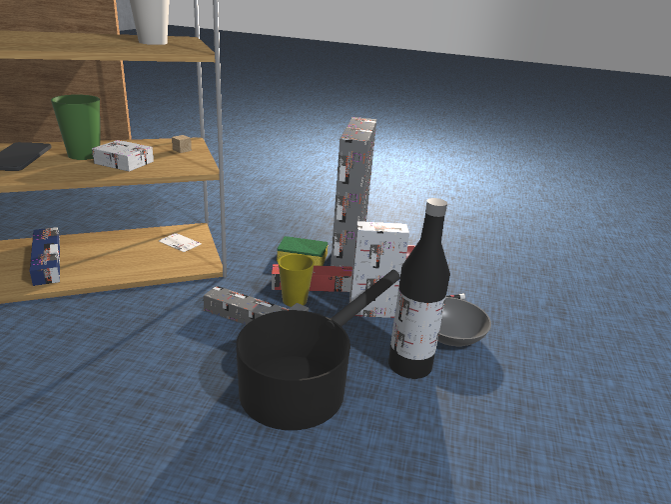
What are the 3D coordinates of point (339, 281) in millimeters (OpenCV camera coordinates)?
(10, 61, 1097)

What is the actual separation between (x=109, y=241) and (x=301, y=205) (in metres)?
0.519

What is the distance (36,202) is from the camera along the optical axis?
4.601 feet

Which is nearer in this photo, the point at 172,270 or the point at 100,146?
the point at 100,146

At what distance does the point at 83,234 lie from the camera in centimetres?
123.5

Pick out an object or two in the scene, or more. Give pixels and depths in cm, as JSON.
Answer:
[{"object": "bottle", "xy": [420, 299], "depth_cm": 81.1}, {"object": "box", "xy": [123, 155], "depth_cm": 99.3}, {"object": "cube", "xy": [181, 144], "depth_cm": 111.6}]

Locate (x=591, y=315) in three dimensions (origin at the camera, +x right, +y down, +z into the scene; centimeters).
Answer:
(52.9, 13.1, 109.2)

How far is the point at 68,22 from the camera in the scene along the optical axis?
1471mm

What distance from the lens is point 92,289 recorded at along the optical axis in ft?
3.423

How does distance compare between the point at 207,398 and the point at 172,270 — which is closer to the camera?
the point at 207,398

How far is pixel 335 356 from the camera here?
86.5 centimetres

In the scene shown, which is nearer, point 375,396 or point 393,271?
point 375,396

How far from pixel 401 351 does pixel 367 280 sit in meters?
0.176

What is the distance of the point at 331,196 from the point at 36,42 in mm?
855

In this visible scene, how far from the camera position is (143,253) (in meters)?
1.174

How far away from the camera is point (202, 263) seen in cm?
115.2

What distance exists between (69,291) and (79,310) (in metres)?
0.062

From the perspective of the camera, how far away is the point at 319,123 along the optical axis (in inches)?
91.94
